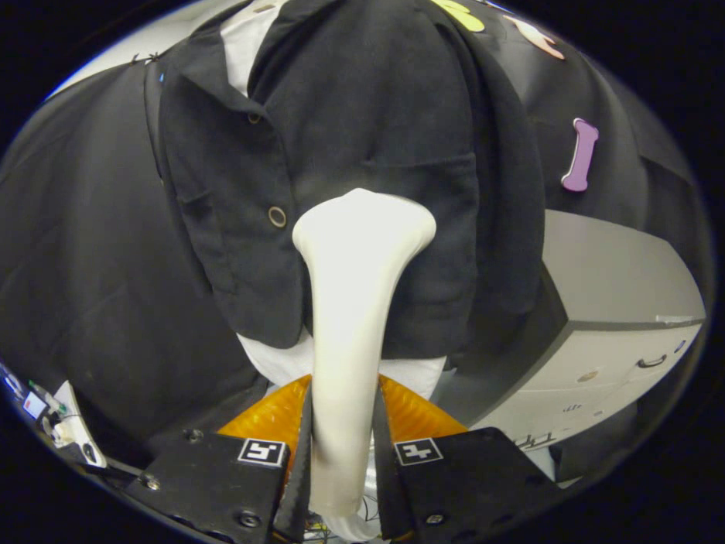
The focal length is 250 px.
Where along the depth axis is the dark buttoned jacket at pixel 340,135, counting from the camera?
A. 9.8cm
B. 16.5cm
B
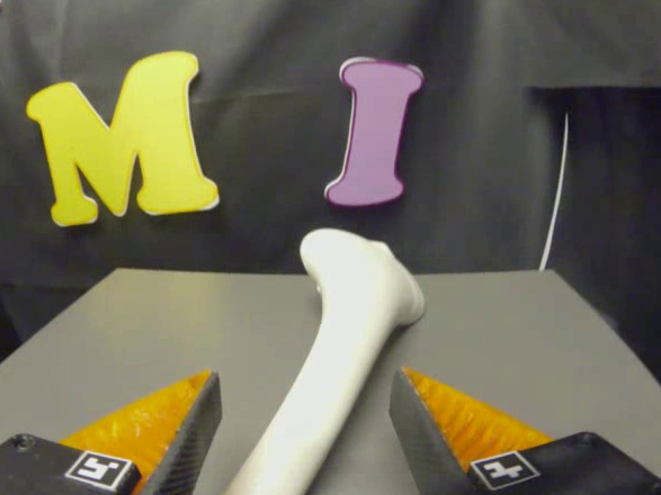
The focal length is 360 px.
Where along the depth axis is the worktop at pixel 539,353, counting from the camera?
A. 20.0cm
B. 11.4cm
A
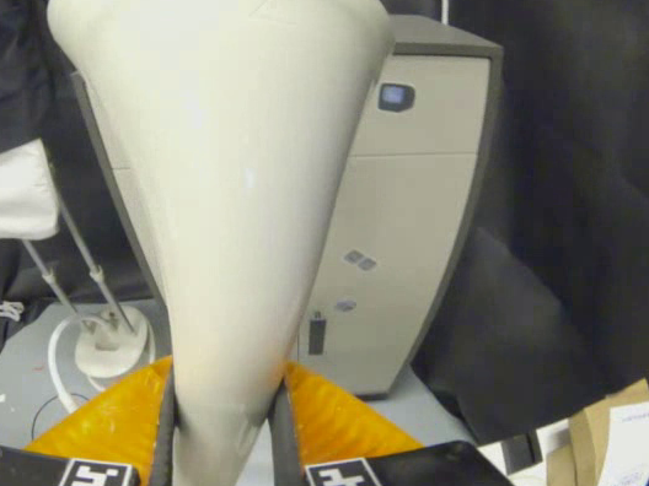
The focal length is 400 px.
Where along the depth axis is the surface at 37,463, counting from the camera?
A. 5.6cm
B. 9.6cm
A
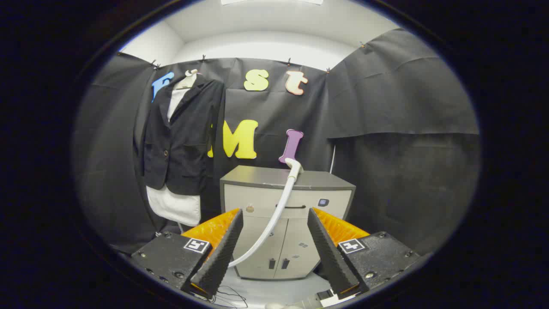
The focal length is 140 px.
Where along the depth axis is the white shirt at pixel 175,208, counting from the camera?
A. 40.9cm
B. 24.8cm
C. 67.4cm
A
